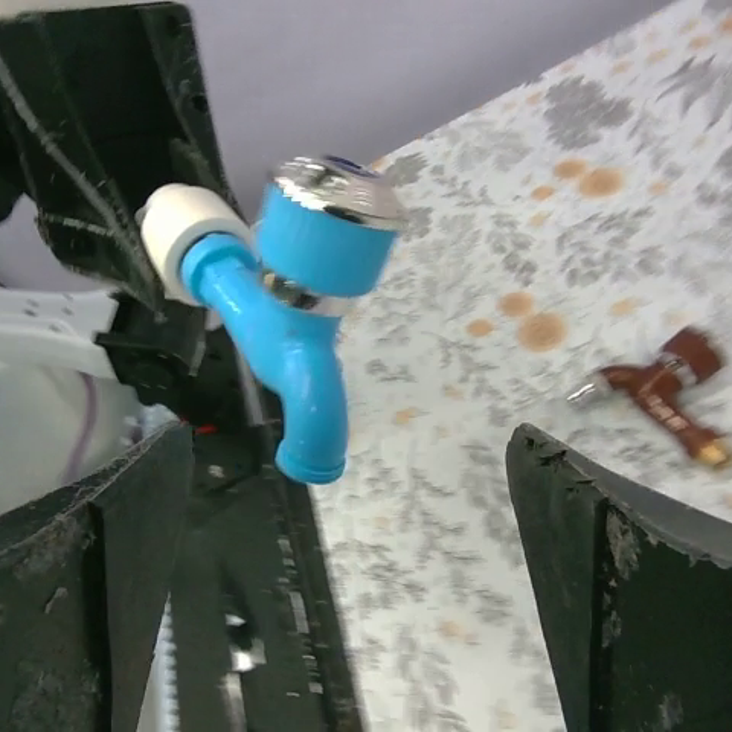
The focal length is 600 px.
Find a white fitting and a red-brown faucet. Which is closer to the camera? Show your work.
White fitting: at (182, 214), depth ≈ 21.6 cm
Red-brown faucet: at (687, 362), depth ≈ 41.2 cm
Comparison: 21.6 < 41.2
Answer: white fitting
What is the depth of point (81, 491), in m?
0.101
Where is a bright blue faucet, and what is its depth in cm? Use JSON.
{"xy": [331, 221], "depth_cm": 14.6}
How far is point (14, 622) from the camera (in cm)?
7.1
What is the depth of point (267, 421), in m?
0.577
